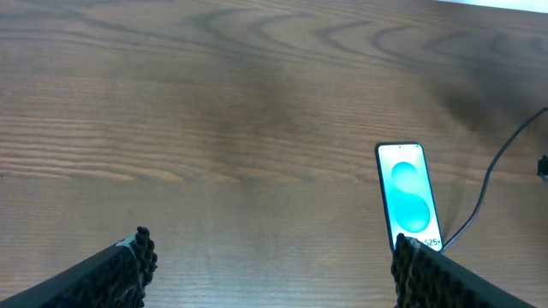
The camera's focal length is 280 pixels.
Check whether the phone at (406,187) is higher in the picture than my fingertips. Yes
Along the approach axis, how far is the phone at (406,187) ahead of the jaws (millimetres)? About 269 millimetres
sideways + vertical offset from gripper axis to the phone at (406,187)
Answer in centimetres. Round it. 19 centimetres to the right and 15 centimetres down
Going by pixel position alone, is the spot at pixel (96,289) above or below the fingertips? Below
